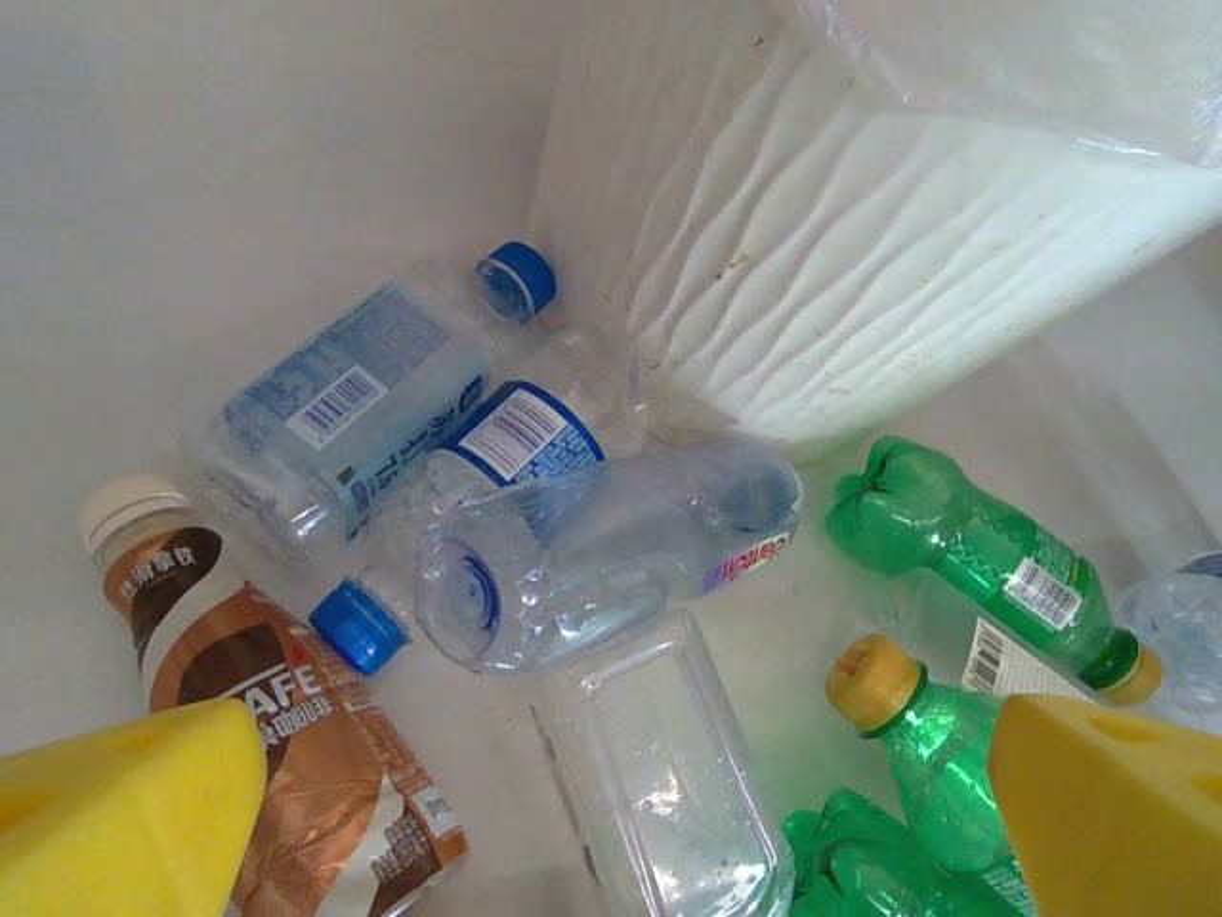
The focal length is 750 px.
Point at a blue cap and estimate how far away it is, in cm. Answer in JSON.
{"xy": [350, 619], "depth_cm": 24.6}
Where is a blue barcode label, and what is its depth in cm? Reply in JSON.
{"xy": [354, 392], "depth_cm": 25.7}
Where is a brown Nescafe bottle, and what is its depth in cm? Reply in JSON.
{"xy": [354, 835], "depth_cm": 20.1}
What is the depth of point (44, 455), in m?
0.270
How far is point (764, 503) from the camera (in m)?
0.298
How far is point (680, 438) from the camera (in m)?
0.320
